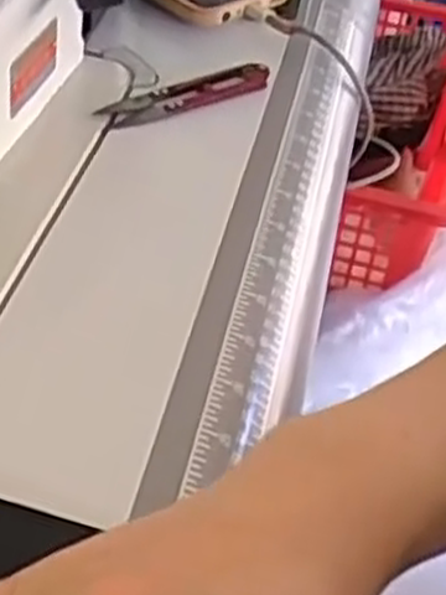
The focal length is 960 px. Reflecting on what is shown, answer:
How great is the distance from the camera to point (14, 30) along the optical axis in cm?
42.3

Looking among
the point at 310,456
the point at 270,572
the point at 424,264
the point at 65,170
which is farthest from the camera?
the point at 424,264

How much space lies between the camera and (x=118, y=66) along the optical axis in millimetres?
520

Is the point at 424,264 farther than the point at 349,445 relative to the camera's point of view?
Yes

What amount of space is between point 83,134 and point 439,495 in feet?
0.89

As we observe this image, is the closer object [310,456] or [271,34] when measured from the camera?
[310,456]

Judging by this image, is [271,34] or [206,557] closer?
[206,557]

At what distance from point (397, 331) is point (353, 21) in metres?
0.22

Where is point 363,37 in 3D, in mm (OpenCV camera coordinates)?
(91, -168, 614)

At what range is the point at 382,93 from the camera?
0.85 meters

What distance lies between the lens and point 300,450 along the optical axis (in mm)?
282

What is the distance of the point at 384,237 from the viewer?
2.350ft

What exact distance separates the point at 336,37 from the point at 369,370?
0.23 metres

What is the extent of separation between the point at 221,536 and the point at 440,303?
466mm

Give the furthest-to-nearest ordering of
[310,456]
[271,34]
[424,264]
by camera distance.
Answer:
[424,264] > [271,34] > [310,456]

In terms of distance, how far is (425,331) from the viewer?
27.20 inches

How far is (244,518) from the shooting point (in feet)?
0.84

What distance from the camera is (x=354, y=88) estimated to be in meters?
0.57

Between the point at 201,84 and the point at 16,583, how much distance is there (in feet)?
1.05

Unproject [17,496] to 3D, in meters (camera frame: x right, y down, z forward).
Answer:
(-0.096, 0.093, 0.454)

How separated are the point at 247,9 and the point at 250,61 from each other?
0.05 m

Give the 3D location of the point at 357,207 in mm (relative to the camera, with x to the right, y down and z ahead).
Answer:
(94, -64, 678)

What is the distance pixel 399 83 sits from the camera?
2.804 feet
